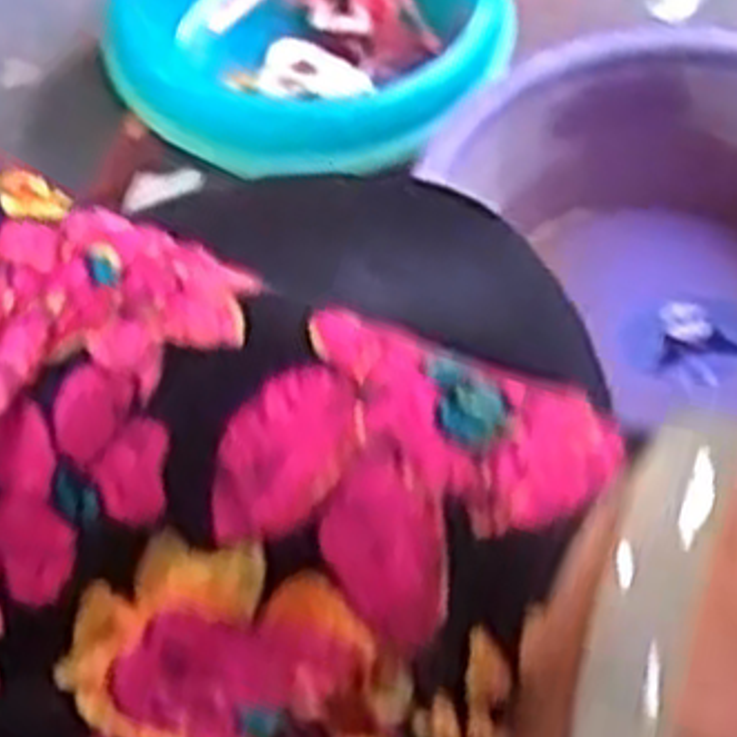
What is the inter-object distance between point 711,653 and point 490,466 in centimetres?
4.1

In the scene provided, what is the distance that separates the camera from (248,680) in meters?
0.273

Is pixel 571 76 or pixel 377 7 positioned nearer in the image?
pixel 571 76

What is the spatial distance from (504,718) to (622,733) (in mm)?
17

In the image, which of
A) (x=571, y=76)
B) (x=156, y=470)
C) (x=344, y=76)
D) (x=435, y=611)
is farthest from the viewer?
(x=344, y=76)

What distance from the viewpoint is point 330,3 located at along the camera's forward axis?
1065 millimetres

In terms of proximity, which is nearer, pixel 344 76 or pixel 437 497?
pixel 437 497

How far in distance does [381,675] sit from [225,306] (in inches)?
2.72

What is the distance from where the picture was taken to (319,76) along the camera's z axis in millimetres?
1051

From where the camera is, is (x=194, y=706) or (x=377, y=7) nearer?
(x=194, y=706)

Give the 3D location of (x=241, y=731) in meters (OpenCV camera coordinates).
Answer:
(-0.021, 0.060, 0.284)

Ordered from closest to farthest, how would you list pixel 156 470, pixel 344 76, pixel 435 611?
1. pixel 435 611
2. pixel 156 470
3. pixel 344 76

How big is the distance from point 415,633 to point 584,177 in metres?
0.780

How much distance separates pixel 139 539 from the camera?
0.270 m

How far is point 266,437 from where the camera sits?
26.7cm

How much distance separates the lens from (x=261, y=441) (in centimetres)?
26.7

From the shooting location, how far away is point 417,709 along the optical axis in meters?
0.262

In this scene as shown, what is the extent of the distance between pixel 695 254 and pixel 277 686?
0.749m

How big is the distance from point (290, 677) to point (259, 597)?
0.015m

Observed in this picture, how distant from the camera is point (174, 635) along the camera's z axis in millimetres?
274

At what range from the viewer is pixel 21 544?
0.280 m

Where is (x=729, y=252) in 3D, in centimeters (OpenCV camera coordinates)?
(20.8, -6.7, 97.8)

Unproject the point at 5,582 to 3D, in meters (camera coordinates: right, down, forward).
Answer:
(-0.061, 0.036, 0.284)
